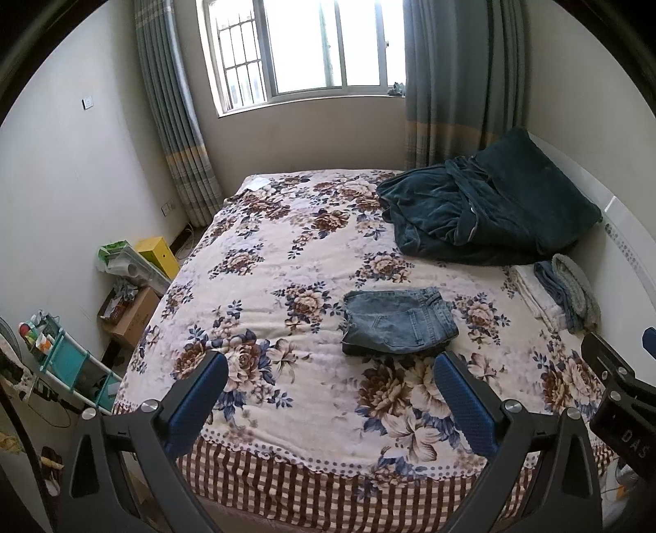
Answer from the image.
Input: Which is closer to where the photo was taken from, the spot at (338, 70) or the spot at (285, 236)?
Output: spot at (285, 236)
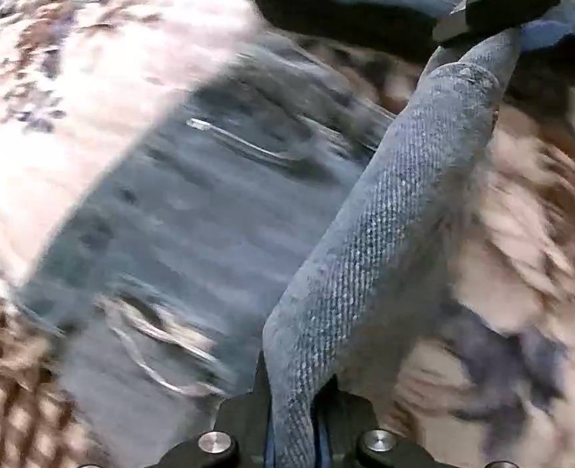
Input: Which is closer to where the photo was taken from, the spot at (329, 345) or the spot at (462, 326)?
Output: spot at (329, 345)
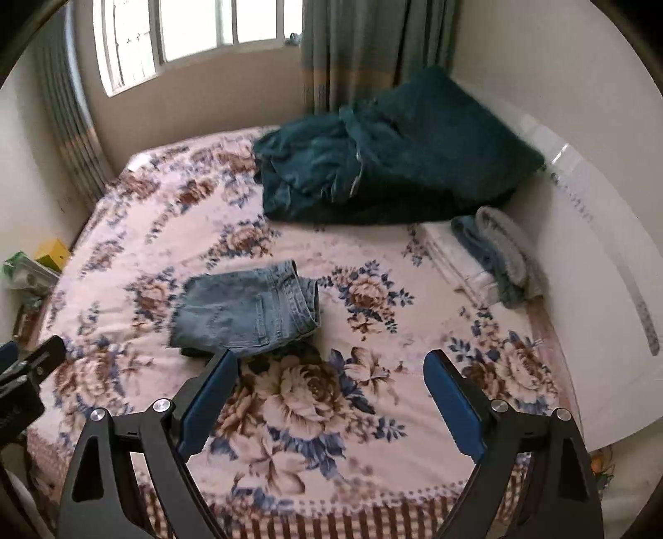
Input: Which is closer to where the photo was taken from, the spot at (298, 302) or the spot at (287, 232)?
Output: spot at (298, 302)
